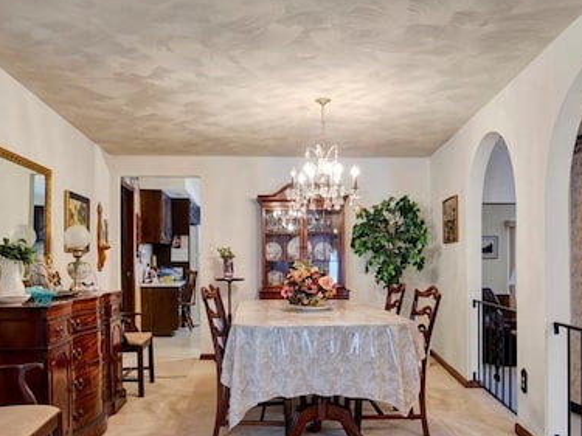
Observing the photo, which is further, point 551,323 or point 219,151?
point 219,151

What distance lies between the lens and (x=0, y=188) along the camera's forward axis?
3190 mm

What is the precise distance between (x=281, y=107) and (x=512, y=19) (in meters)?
1.86

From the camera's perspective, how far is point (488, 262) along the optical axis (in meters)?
7.08

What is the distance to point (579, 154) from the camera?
15.1 ft

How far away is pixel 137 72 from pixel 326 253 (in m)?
3.32

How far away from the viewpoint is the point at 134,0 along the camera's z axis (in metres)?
2.42

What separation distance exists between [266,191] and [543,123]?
3.47 metres

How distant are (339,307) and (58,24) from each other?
2.70m

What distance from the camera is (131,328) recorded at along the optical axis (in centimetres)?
535

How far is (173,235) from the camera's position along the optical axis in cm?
916

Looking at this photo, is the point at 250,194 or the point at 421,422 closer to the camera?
the point at 421,422

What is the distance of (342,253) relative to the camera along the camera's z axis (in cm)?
597

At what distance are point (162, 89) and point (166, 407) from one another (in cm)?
247

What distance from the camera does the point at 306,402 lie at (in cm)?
347

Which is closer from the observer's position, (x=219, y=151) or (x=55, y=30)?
(x=55, y=30)

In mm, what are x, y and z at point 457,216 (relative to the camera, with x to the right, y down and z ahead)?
(1639, -3, 5077)

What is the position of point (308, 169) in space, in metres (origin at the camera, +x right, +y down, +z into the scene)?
(0.12, -0.36, 3.86)

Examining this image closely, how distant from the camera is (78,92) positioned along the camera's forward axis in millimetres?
3733

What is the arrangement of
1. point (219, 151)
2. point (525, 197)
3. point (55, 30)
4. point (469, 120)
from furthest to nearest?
point (219, 151) → point (469, 120) → point (525, 197) → point (55, 30)

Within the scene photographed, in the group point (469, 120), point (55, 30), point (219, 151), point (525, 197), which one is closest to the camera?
point (55, 30)

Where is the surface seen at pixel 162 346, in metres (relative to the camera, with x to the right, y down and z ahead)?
(-1.75, 1.75, 6.64)

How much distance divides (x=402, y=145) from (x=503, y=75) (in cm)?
205
